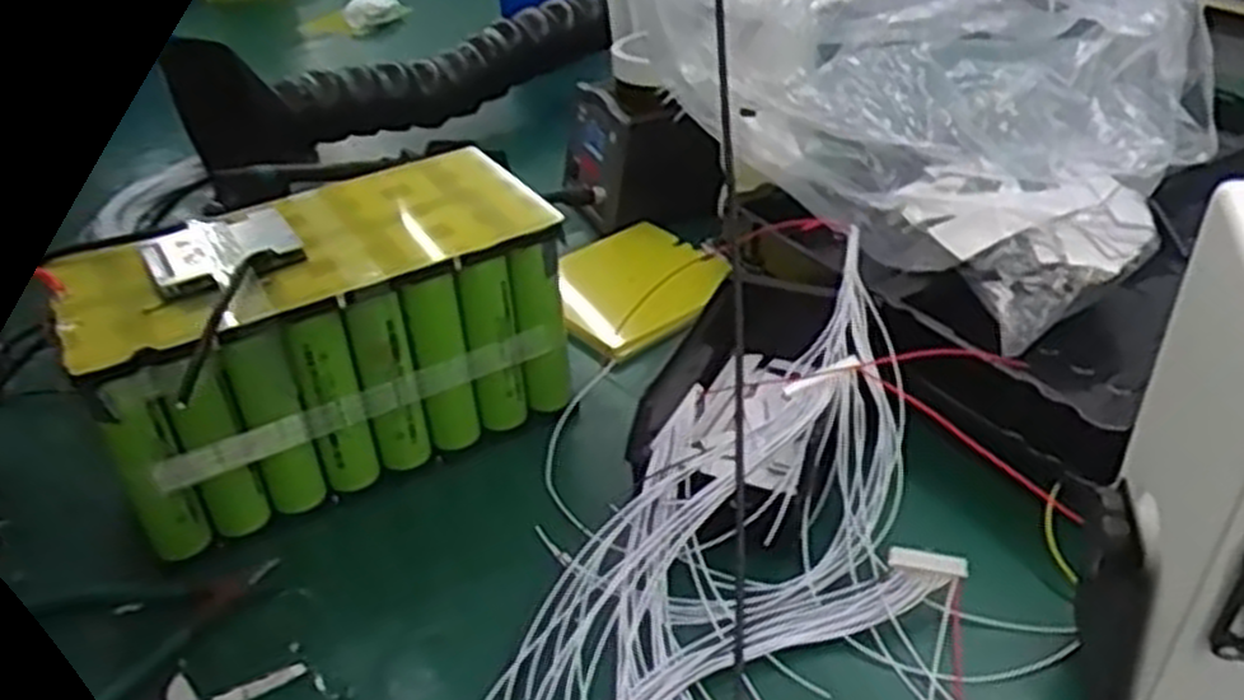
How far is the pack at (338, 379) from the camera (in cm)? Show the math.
Edge pixels: (60, 360), (562, 222)
Actual size ≈ 32.4 cm
Size in the image = √((562 - 60)² + (360 - 222)²) = 521 px
Focal length ≈ 1000 px
Depth = focal length · actual size / size in the image = 1000 · 32.4 / 521 = 62.2 cm
